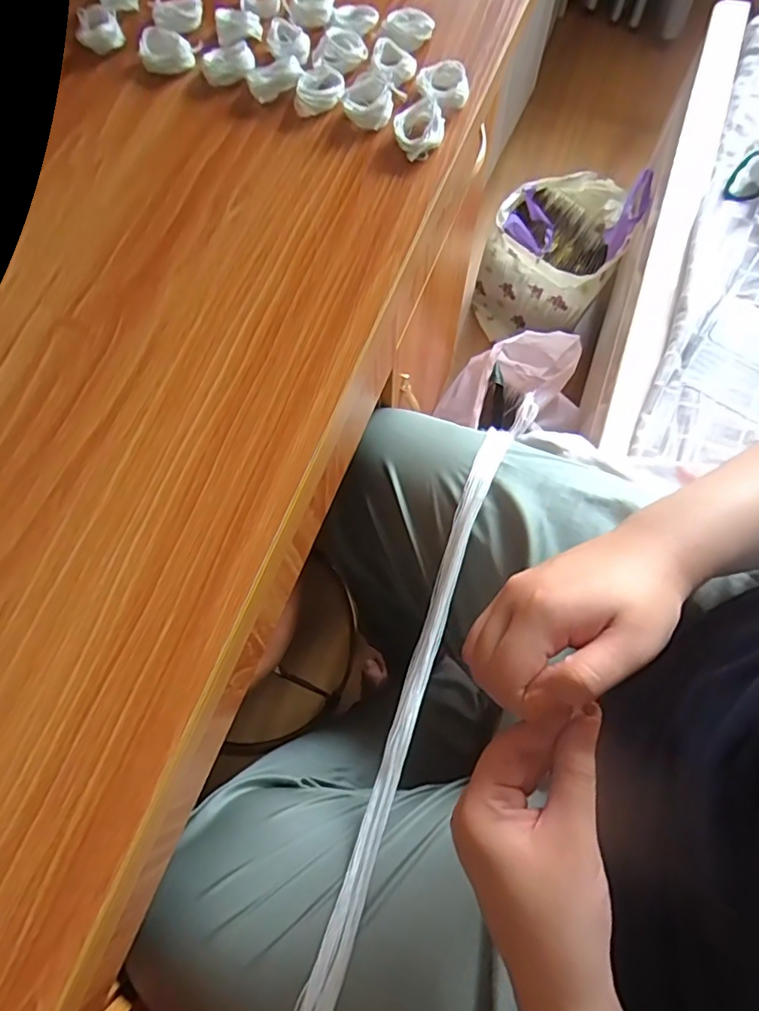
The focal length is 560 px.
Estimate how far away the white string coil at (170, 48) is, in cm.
33.9
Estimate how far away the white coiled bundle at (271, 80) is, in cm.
32.6
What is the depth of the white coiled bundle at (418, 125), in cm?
31.5
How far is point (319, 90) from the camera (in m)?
0.325
